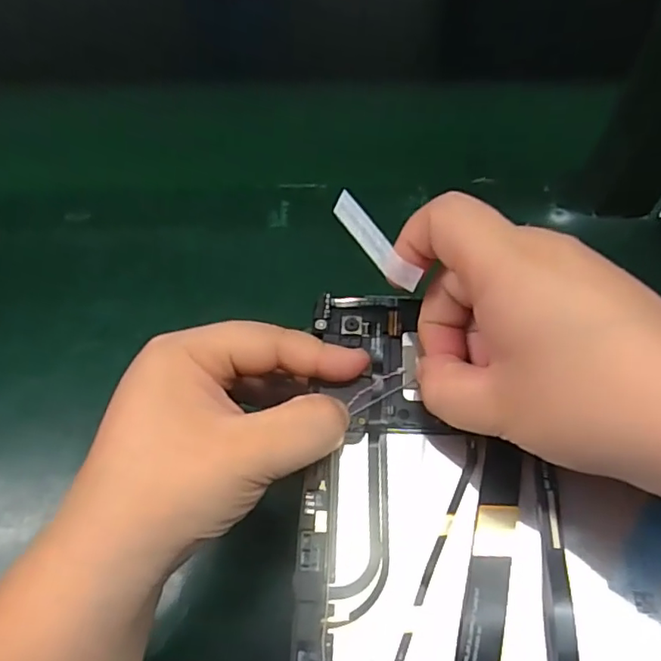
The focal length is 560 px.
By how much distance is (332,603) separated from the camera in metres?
0.178

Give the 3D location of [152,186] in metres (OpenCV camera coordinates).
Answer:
(-0.132, -0.106, 0.441)

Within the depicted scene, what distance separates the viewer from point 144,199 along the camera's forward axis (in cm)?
42.7

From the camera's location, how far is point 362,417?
21.2 centimetres

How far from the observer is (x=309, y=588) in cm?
17.9

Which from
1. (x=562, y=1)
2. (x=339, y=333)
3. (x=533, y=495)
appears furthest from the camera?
(x=562, y=1)

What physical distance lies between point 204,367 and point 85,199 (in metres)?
0.277

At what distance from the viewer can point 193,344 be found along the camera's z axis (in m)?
0.202

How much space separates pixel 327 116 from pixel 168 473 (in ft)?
1.636

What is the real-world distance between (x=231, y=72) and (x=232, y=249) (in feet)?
1.862

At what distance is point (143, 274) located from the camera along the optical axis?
375 millimetres

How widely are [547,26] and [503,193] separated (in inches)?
13.13

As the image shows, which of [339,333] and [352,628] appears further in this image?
[339,333]

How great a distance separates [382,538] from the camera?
191 millimetres

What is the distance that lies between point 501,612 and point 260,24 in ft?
2.926

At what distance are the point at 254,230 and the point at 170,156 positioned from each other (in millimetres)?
154

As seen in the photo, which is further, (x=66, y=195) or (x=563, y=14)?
(x=563, y=14)

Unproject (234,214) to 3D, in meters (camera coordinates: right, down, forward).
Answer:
(-0.068, -0.081, 0.412)

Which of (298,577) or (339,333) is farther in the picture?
(339,333)

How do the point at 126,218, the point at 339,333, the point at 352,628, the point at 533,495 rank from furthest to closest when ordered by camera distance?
1. the point at 126,218
2. the point at 339,333
3. the point at 533,495
4. the point at 352,628

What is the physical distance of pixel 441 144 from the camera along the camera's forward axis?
0.500 m

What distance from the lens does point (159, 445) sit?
0.592 feet

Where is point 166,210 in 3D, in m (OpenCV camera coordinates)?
(-0.115, -0.083, 0.416)
